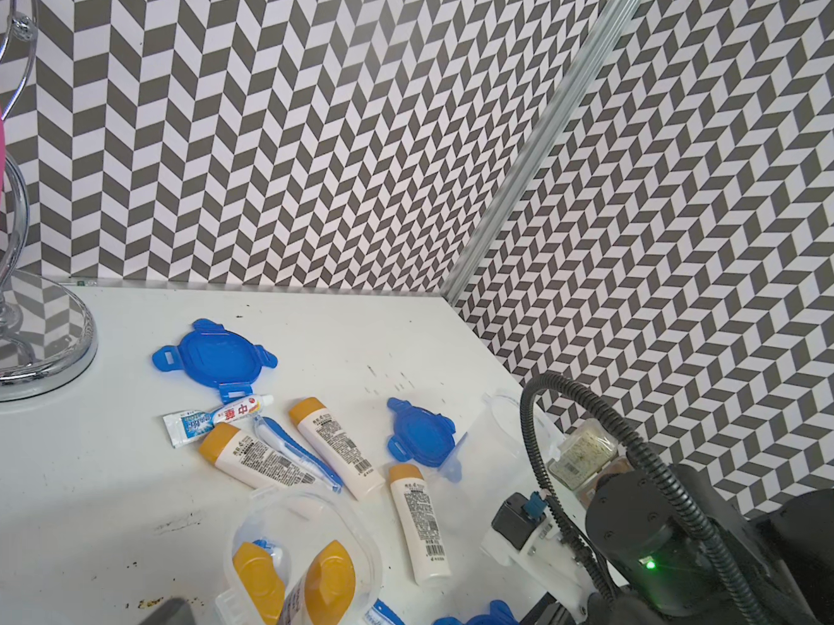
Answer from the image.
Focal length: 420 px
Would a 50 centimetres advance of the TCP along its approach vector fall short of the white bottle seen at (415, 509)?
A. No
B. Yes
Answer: A
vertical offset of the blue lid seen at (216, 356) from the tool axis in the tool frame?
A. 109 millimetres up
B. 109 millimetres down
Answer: B
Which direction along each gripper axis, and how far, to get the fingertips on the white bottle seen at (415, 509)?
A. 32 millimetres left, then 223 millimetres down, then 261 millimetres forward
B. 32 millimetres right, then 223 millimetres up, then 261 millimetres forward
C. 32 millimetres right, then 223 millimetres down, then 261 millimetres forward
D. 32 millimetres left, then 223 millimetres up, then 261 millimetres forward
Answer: C
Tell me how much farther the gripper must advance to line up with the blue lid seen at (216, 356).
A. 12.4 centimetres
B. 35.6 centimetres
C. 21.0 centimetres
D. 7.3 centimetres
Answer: B
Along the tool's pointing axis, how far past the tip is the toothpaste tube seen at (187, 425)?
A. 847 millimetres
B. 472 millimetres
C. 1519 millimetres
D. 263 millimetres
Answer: D
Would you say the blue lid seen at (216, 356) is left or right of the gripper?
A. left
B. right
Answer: A
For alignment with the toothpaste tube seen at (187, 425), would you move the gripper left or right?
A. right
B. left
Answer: B
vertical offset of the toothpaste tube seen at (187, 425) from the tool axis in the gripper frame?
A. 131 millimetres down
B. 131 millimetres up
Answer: A
